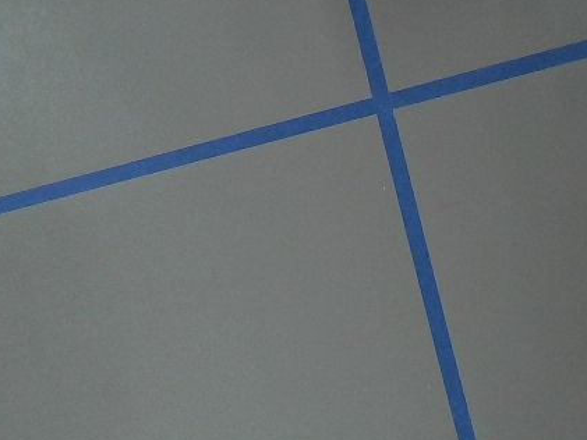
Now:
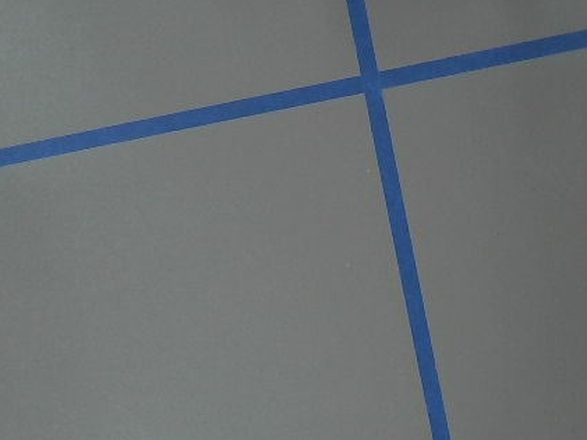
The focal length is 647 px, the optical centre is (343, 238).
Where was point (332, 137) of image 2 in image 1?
[348, 158]
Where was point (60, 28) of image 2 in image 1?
[91, 71]
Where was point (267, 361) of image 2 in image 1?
[296, 375]
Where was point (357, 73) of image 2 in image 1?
[369, 95]
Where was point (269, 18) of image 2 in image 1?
[283, 49]
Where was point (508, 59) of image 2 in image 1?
[515, 72]
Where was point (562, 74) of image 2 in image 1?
[570, 84]
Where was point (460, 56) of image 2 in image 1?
[468, 72]
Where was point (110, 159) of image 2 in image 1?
[142, 190]
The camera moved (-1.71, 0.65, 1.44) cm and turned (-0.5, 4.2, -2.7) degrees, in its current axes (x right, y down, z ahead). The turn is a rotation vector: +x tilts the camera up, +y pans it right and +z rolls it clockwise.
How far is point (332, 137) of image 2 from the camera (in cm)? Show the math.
Match in image 1: (348, 158)
Lens distortion: small
With the camera's turn undone = (348, 158) rotated by (0.5, -4.2, 2.7) degrees = (304, 151)
Parallax in x = 304 - 332 = -28 px
Pixels from centre = 304 - 343 = -39 px
Depth = (focal length × move right - pixels from centre × move ahead) / parallax = (647 × (-1.71) - (-39) × 1.44) / (-28) = (-1106.37 - (-56.16)) / (-28) = -1050.21 / (-28) = 37.5 cm
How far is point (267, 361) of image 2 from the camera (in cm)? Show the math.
Match in image 1: (296, 375)
Lens distortion: small
With the camera's turn undone = (296, 375) rotated by (0.5, -4.2, 2.7) degrees = (242, 367)
Parallax in x = 242 - 267 = -25 px
Pixels from centre = 242 - 343 = -101 px
Depth = (focal length × move right - pixels from centre × move ahead) / parallax = (647 × (-1.71) - (-101) × 1.44) / (-25) = (-1106.37 - (-145.44)) / (-25) = -960.93 / (-25) = 38.4 cm
